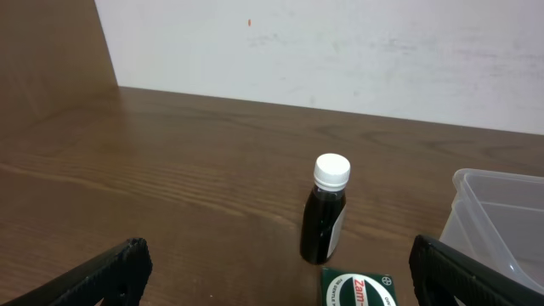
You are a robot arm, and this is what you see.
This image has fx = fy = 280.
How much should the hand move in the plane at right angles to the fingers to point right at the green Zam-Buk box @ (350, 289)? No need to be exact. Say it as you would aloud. three inches right and five inches down
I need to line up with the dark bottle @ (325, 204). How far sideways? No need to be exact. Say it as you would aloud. two inches right
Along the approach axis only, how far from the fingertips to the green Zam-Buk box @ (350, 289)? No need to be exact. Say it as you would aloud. three inches
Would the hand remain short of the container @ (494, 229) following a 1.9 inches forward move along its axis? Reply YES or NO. YES
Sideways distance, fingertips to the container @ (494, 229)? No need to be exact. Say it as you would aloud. six inches right
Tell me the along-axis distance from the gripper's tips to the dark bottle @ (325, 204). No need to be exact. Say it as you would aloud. five inches
